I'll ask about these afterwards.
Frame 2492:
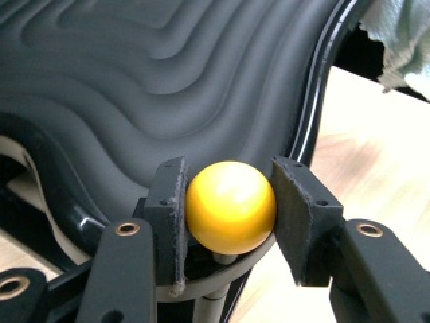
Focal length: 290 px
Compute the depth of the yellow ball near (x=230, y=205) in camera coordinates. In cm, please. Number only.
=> 8.8
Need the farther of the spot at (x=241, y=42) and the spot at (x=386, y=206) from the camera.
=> spot at (x=386, y=206)
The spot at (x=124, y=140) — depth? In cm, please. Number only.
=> 15.1
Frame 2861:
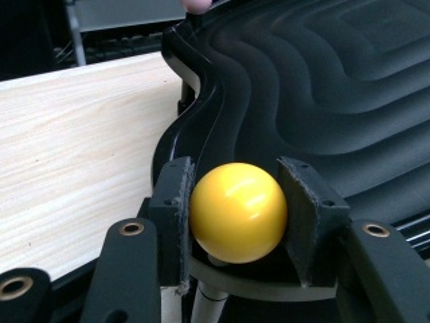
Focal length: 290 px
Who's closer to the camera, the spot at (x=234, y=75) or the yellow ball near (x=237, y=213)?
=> yellow ball near (x=237, y=213)
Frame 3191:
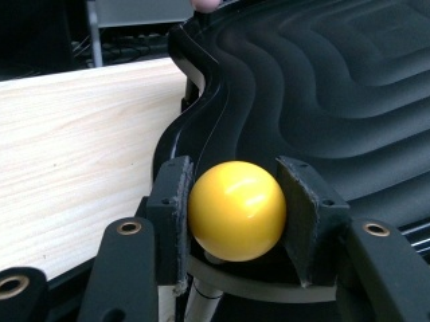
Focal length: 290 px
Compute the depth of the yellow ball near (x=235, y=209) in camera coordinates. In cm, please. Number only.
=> 8.4
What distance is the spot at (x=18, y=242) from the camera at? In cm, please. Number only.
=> 20.9
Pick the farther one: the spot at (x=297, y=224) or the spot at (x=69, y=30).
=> spot at (x=69, y=30)
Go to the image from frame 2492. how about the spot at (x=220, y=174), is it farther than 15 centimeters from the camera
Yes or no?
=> No
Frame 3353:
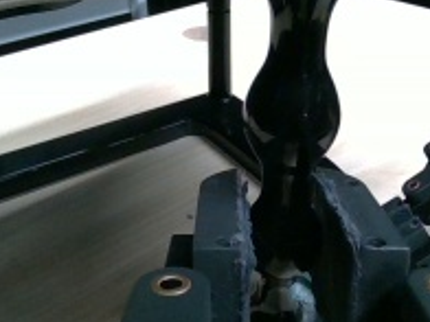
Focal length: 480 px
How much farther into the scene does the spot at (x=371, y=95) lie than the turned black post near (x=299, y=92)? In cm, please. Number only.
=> 30.1
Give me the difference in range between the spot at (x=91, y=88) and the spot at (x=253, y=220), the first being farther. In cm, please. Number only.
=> 30.8
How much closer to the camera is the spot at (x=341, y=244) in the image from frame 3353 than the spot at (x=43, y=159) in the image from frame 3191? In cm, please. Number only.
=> 18.8
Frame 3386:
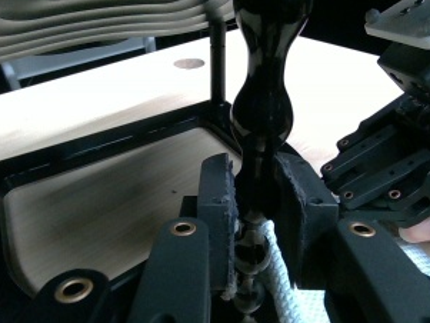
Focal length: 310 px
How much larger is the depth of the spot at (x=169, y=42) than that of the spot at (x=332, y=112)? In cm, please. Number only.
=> 141.8
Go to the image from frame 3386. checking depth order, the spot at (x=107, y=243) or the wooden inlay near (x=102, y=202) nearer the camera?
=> spot at (x=107, y=243)
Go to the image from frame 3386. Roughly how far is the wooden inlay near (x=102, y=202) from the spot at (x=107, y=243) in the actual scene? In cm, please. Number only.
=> 4.4
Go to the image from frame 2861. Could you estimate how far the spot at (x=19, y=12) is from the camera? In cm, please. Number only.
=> 114.3
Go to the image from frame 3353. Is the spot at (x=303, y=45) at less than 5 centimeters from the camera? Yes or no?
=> No
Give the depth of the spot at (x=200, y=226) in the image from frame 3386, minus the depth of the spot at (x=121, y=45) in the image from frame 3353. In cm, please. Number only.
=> -41.0
